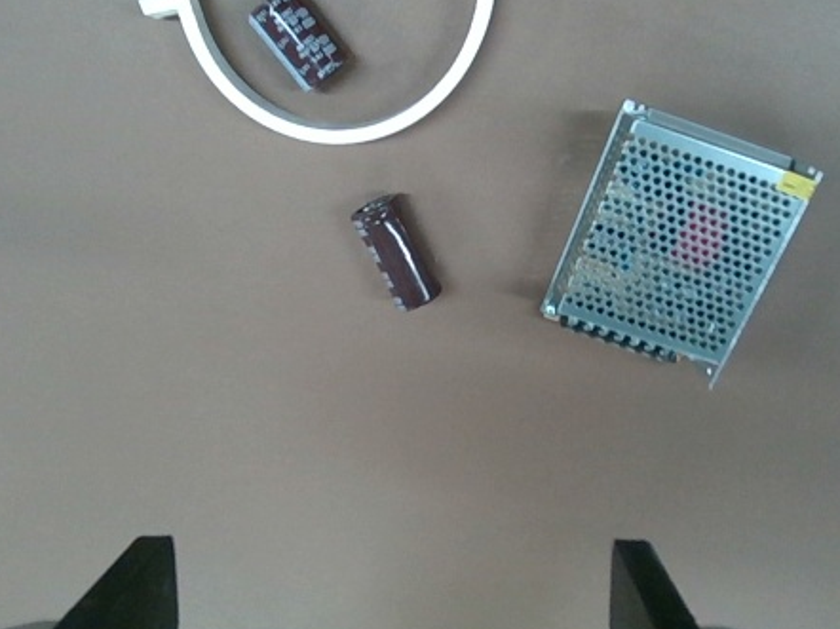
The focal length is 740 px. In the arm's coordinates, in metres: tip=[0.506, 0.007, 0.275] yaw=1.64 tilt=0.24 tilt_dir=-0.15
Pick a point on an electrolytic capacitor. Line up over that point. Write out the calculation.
Electrolytic capacitor: pixel (396, 253)
Where the gripper would land: (446, 252)
Gap right in the picture: about -0.027 m
Gap up in the picture: about 0.005 m
Picture right, in the arm's axes = (cos(yaw), sin(yaw)) = (cos(1.64), sin(1.64)) = (-0.069, 0.998)
Picture up, in the arm's axes = (-sin(yaw), cos(yaw)) = (-0.998, -0.069)
Move = gap right * picture right + gap up * picture up = -0.027 * (-0.069, 0.998) + 0.005 * (-0.998, -0.069) = (-0.003, -0.027) m
New position = tip + move = (0.506, 0.007) + (-0.003, -0.027) = (0.503, -0.020) m
Length of the move = sqrt((-0.003)^2 + (-0.027)^2) = 0.027 m
Lined up already (within 0.02 m)? 0.027 >= 0.02, so no
